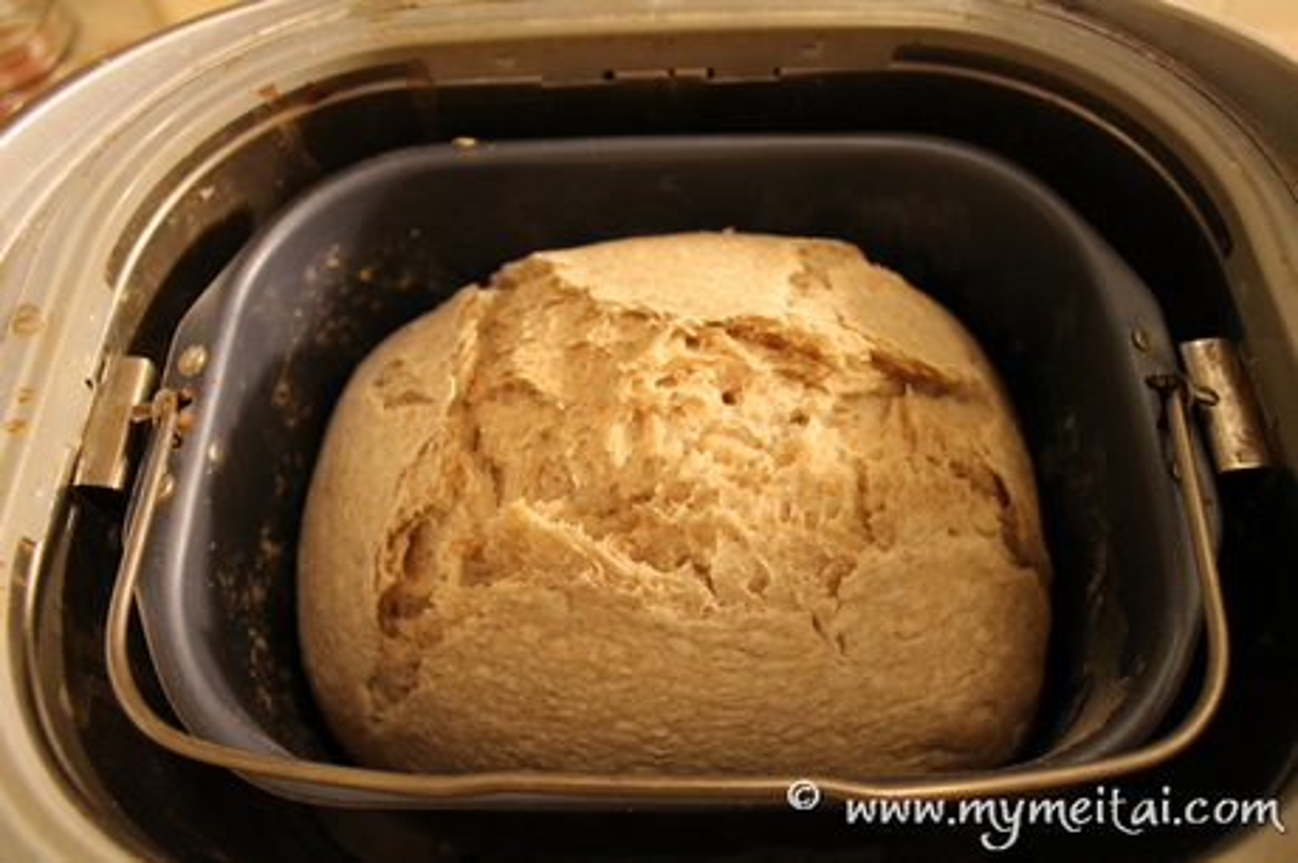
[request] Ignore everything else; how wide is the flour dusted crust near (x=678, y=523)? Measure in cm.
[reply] Best guess: 14.0 cm.
